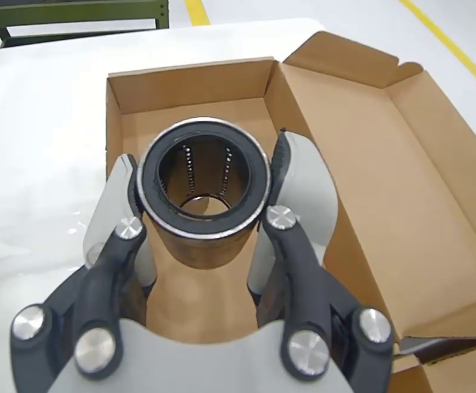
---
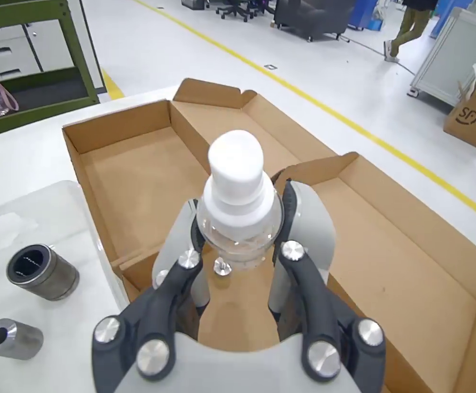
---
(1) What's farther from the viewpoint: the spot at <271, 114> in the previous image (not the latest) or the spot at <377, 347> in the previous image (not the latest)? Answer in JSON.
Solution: {"value": "spot at <271, 114> in the previous image (not the latest)"}
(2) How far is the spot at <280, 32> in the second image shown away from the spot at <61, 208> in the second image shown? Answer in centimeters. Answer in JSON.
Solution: {"value_cm": 351.6}
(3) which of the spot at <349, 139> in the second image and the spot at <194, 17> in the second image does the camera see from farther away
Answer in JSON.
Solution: {"value": "spot at <194, 17> in the second image"}
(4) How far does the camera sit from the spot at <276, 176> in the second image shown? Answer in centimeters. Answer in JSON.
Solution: {"value_cm": 32.9}
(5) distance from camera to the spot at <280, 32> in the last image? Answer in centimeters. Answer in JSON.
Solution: {"value_cm": 294.8}
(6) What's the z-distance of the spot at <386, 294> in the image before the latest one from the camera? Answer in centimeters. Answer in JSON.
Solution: {"value_cm": 24.2}
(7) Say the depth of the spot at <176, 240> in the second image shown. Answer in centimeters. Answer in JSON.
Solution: {"value_cm": 10.1}
